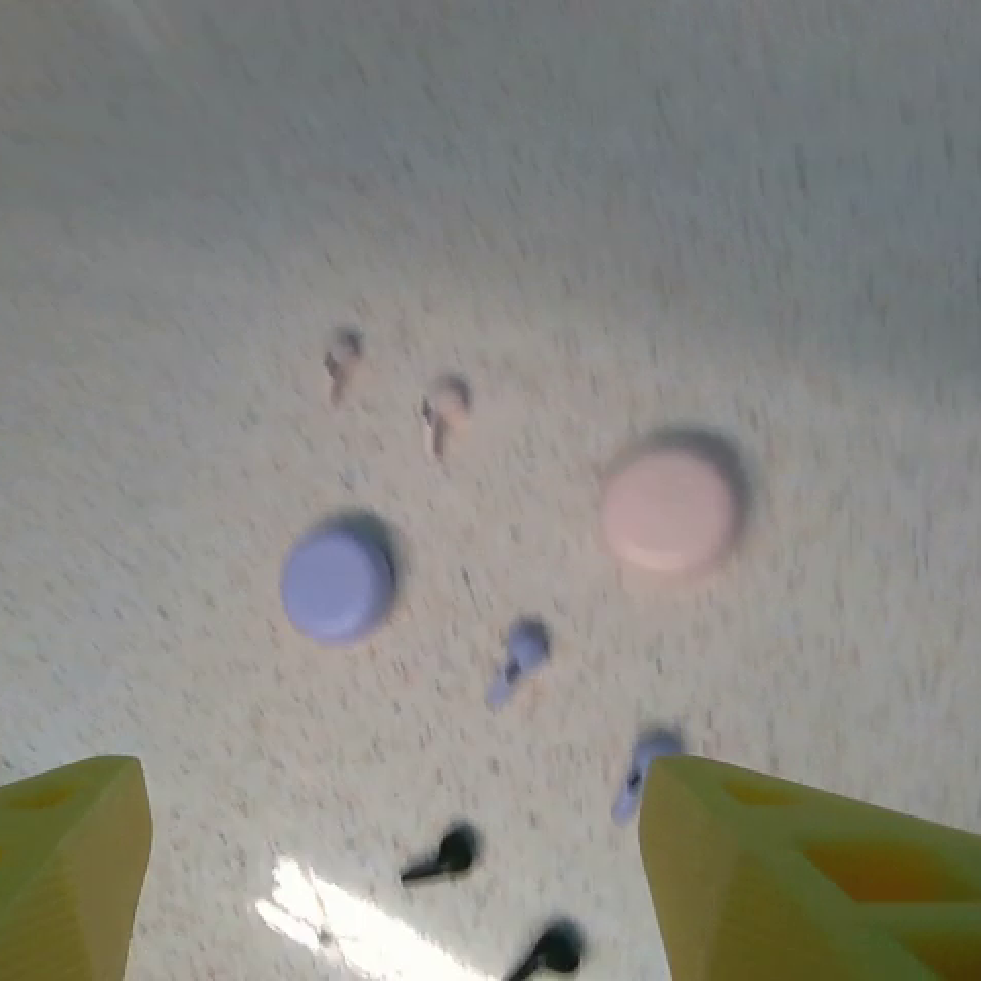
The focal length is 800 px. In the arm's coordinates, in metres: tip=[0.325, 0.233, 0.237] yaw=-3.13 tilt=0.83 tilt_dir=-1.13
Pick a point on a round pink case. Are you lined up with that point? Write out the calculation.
Round pink case: pixel (671, 507)
Where the gripper would land if lowered vertically: (646, 745)
Offset right in the image: about 0.019 m
Offset up in the image: about 0.081 m
Image right, in the arm's axes = (cos(yaw), sin(yaw)) = (cos(-3.13), sin(-3.13)) = (-1.000, -0.012)
Image up, in the arm's axes = (-sin(yaw), cos(yaw)) = (0.012, -1.000)
Move = offset right * image right + offset up * image up = 0.019 * (-1.000, -0.012) + 0.081 * (0.012, -1.000) = (-0.018, -0.081) m
Goal = tip + move = (0.325, 0.233) + (-0.018, -0.081) = (0.307, 0.152) m
Distance to move = sqrt((-0.018)^2 + (-0.081)^2) = 0.083 m
Lined up (within 0.02 m)? 0.083 >= 0.02, so no
